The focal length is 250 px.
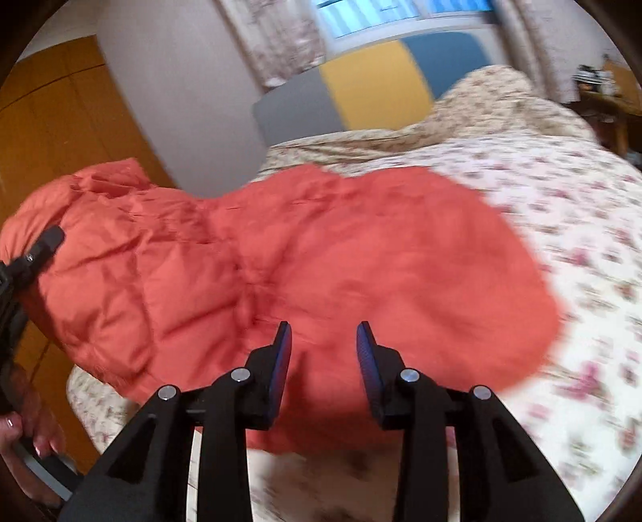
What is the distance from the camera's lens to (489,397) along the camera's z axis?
5.8cm

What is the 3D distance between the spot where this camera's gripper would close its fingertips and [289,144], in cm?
98.1

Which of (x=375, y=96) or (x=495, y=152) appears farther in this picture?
(x=375, y=96)

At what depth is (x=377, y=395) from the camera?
7.4cm

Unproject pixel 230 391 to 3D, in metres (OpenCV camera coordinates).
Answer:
(-0.029, 0.039, 0.067)

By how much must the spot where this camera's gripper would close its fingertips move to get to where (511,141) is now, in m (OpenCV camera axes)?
(0.340, -0.266, 0.170)

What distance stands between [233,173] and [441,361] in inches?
64.10

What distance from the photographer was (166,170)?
148.7cm

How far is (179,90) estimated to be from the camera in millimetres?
1065

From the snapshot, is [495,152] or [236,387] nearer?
[236,387]

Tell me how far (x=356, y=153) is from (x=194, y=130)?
1.14 metres

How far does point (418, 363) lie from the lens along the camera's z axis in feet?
0.34

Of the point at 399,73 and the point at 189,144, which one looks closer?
the point at 399,73

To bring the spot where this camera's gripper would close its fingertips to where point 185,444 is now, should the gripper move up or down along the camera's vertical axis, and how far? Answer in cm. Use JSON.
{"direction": "down", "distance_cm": 1.7}

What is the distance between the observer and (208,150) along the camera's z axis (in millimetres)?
1359

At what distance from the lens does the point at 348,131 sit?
0.83 meters

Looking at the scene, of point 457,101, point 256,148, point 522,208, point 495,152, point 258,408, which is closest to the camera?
point 258,408

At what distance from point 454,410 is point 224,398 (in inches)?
2.84

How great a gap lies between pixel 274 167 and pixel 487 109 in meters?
0.92

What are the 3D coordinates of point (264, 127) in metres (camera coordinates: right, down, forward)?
(-0.254, -0.627, 0.944)

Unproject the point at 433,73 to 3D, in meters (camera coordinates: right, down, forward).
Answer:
(0.439, -0.766, 0.661)

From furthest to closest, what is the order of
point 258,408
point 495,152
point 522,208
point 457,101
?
point 457,101 > point 495,152 > point 522,208 > point 258,408

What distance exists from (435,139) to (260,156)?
100.5 centimetres

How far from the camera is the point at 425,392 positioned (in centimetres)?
6.6

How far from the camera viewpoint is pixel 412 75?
68.9cm

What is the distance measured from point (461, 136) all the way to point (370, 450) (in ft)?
3.28

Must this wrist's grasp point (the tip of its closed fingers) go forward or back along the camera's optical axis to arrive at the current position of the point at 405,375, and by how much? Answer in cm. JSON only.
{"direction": "back", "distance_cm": 5.5}
